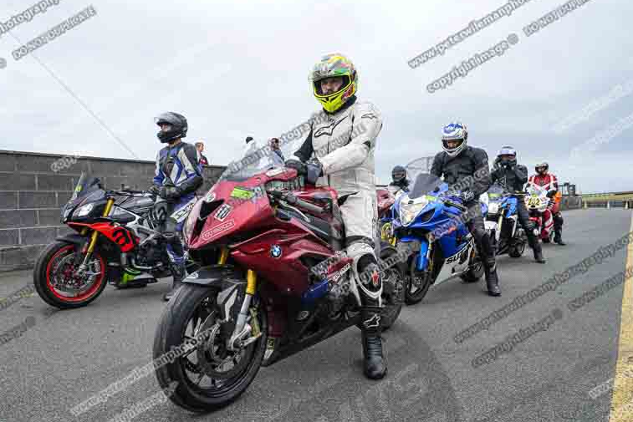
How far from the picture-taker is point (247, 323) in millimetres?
2332

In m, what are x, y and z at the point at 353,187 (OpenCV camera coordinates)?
(0.26, -0.17, 2.97)

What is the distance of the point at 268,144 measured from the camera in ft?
8.77

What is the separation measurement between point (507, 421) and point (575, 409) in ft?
1.36

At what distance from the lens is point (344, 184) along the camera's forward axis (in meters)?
2.99

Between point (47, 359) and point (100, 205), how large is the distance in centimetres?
208

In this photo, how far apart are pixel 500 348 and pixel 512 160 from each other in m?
5.80

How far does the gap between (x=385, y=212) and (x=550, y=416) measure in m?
2.91

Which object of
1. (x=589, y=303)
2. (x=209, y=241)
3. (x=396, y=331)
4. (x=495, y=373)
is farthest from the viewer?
(x=589, y=303)

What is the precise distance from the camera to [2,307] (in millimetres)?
4468

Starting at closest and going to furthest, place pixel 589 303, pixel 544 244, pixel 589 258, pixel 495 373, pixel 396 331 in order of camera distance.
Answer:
pixel 495 373 < pixel 396 331 < pixel 589 303 < pixel 589 258 < pixel 544 244

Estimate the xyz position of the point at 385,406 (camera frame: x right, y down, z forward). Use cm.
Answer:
(38, 108, 232)

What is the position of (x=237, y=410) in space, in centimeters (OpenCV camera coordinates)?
(-44, 110, 230)

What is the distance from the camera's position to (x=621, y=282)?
18.0 ft

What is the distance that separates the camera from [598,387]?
2.49 meters

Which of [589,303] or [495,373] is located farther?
[589,303]

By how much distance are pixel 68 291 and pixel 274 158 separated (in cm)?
318

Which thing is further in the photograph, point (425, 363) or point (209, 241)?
point (425, 363)

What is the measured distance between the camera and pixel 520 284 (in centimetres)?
573

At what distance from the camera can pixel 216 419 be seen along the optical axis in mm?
2204

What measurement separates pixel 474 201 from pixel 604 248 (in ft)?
18.1

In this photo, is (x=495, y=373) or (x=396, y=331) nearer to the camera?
(x=495, y=373)

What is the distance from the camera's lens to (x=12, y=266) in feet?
22.4
